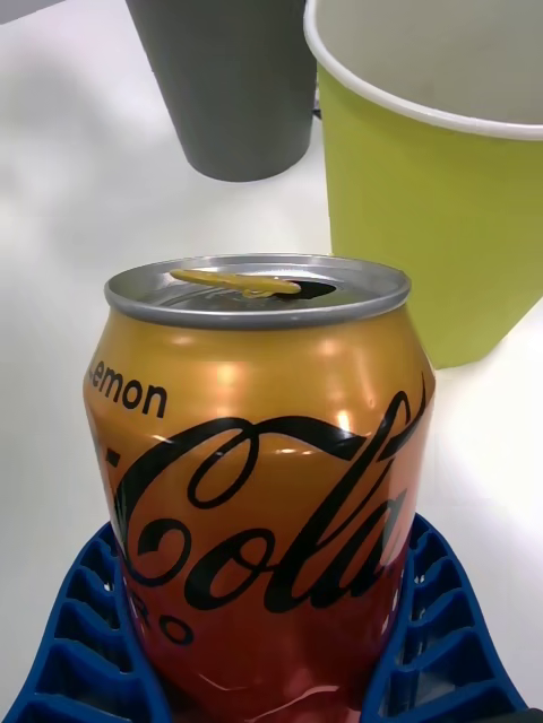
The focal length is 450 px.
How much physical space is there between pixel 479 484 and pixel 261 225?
33.7 cm

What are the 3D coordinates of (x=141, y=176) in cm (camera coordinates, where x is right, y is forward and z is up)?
(-15.7, 55.6, 23.8)

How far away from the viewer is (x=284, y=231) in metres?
0.486

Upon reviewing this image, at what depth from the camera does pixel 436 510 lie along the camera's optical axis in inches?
12.89

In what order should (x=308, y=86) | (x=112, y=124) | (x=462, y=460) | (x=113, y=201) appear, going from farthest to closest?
(x=112, y=124) > (x=113, y=201) > (x=308, y=86) > (x=462, y=460)

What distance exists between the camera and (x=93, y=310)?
443 millimetres

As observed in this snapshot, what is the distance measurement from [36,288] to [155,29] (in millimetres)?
268

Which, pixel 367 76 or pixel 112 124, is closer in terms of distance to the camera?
pixel 367 76

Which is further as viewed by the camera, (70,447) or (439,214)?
(70,447)

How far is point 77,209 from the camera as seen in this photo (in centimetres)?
52.5

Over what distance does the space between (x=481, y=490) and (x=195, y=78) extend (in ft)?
1.446

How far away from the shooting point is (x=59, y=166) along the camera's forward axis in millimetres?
571

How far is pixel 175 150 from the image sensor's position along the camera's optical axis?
1.904ft

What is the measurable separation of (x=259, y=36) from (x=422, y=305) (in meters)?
0.280

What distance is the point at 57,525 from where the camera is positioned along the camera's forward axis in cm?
33.1

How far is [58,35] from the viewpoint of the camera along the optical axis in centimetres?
77.4

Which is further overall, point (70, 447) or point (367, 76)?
point (70, 447)

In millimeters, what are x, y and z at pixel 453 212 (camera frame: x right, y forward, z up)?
(92, 219, 76)

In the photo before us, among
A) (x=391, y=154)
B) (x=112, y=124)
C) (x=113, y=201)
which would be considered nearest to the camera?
(x=391, y=154)

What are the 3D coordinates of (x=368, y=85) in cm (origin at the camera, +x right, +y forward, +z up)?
(4.5, 19.4, 12.4)

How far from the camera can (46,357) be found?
1.350 feet

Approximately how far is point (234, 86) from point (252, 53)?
1.37 inches

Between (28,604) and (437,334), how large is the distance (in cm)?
34.6
